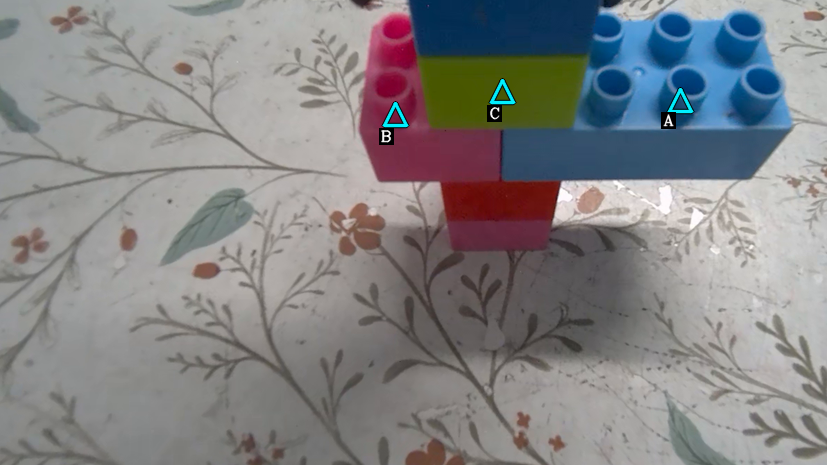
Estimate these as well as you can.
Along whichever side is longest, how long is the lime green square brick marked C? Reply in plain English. Roughly 1.2 inches.
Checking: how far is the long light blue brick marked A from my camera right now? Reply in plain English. Maybe 3.9 inches.
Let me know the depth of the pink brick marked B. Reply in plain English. Depth: 4.0 inches.
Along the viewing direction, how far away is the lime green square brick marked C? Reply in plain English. Roughly 3.6 inches from the viewpoint.
